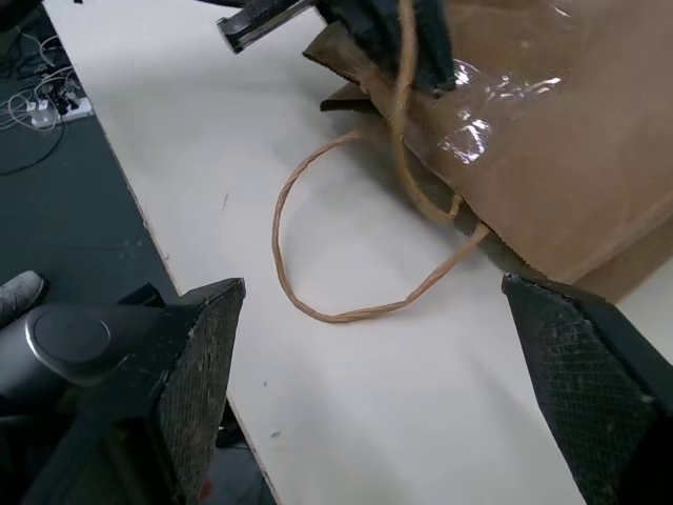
Question: How far away does the surface at (59, 281) sit from the point where this was shot, in cm? Round it. Spell it out.
Answer: one hundred six centimetres

Question: Depth of the surface at (446, 85) from the viewer, in cm? Round it. Spell it out.
Answer: sixteen centimetres

Question: Let me know the depth of the surface at (286, 325). [cm] Round it. Spell it out.
Answer: eighteen centimetres

